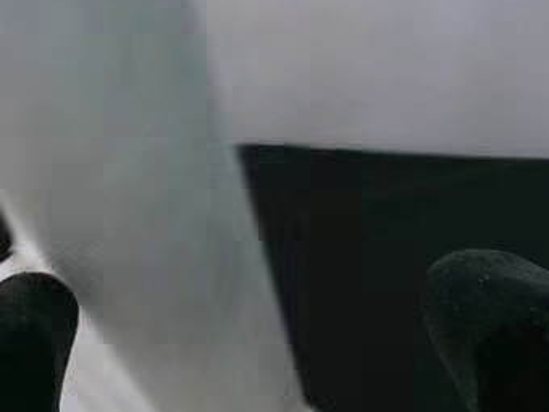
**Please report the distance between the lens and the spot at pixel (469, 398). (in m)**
~0.091 m.

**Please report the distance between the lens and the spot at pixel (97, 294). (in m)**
~0.097 m.

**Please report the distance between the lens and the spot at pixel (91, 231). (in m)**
~0.090 m.

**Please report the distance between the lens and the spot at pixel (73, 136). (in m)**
~0.082 m.

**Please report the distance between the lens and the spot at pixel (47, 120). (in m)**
~0.080 m.

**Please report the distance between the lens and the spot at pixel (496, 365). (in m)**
~0.082 m.

